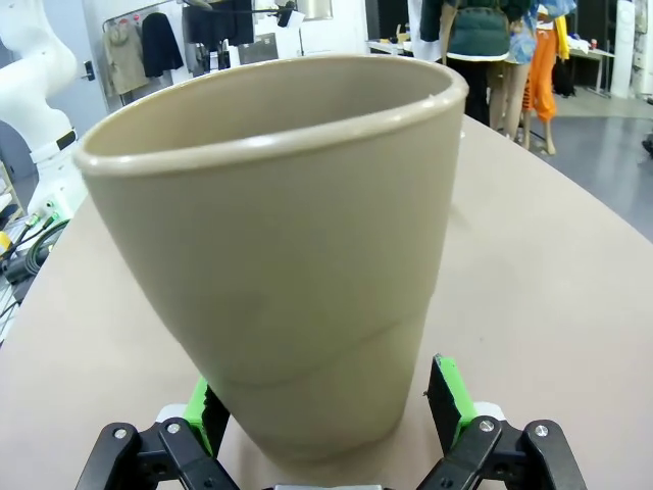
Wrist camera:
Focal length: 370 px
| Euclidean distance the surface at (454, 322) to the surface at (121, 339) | 22.6 cm |
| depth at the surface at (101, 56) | 281.1 cm |
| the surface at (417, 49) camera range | 184.9 cm |
